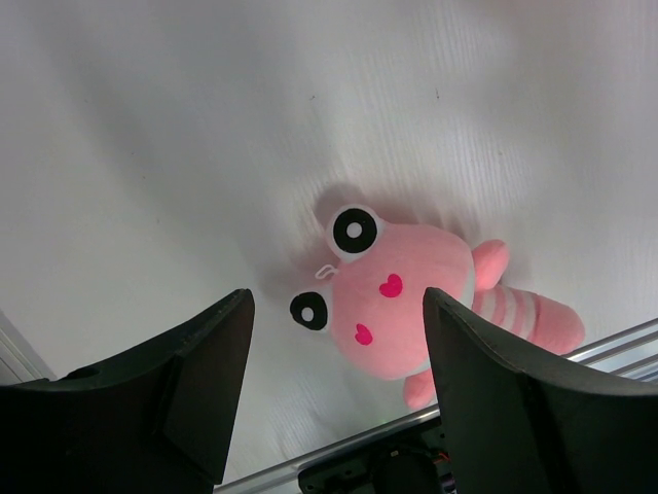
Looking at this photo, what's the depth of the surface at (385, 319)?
The depth is 25.0 cm.
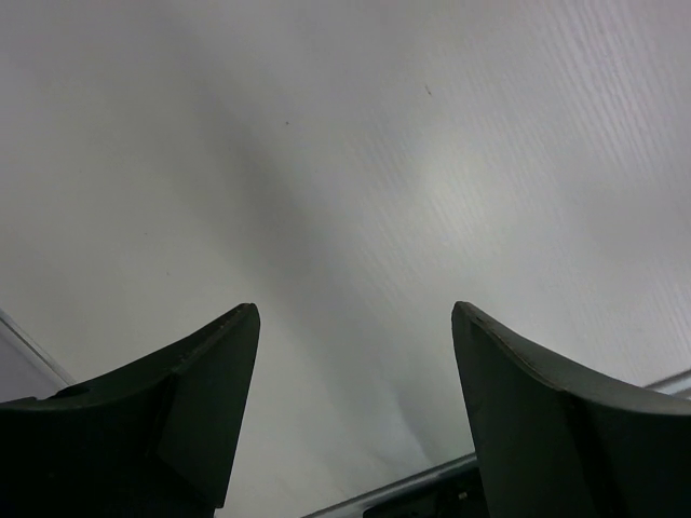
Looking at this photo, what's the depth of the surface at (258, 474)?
The depth is 37.9 cm.
